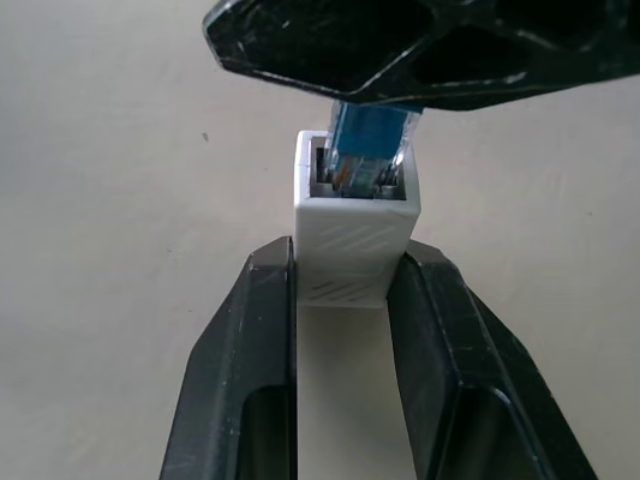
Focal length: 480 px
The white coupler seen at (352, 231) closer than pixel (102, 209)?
yes
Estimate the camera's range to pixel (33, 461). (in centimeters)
9.2 cm
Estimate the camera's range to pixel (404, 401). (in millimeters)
81 mm
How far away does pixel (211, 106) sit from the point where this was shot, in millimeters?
119 mm
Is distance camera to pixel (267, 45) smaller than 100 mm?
yes
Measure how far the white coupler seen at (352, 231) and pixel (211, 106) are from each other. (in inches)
2.3 in
